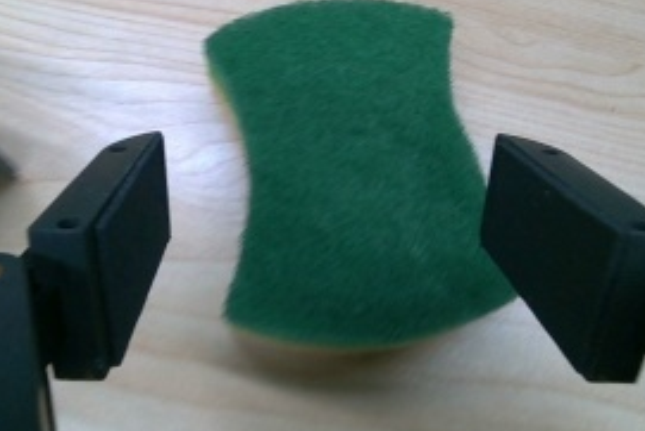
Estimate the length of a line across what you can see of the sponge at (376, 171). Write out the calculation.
Physical size ≈ 5.9 cm
Edge pixels: (249, 182), (477, 164)
Size in the image = √((477 − 249)² + (182 − 164)²) = 229 px
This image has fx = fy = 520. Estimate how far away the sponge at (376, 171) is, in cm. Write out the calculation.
Distance = focal length × physical size ÷ size in the image = 520 × 5.9 ÷ 229 = 13.4 cm
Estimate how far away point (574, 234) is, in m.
0.074
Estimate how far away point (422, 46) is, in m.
0.152
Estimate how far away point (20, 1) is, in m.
0.196
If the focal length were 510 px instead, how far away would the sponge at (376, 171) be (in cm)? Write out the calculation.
Distance = focal length × physical size ÷ size in the image = 510 × 5.9 ÷ 229 = 13.1 cm
